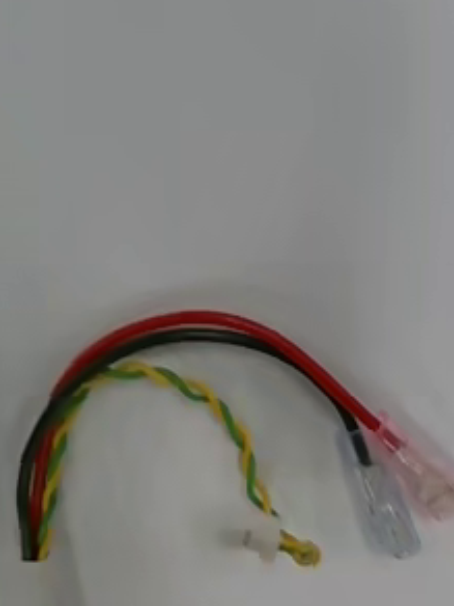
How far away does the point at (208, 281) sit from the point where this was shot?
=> Approx. 0.119 metres
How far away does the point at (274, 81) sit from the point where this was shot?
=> Approx. 0.113 metres
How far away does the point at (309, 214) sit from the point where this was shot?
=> Approx. 0.117 metres
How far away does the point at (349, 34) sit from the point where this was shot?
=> Approx. 0.112 metres
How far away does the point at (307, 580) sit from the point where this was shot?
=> Approx. 0.132 metres
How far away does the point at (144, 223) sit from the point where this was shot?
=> Approx. 0.117 metres
